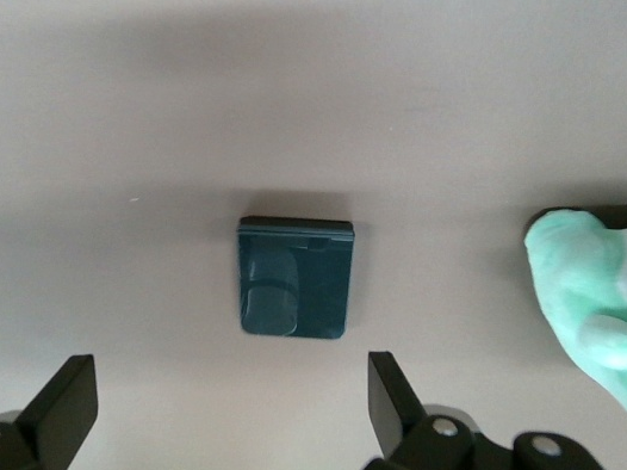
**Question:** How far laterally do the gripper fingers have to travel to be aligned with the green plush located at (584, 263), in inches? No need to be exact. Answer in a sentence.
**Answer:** The left/right displacement of the green plush located at (584, 263) relative to the tool tip is 7in right.

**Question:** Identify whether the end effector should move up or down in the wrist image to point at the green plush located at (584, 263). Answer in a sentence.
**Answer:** Going by the hand-eye camera, the hand must shift toward the green plush located at (584, 263) up.

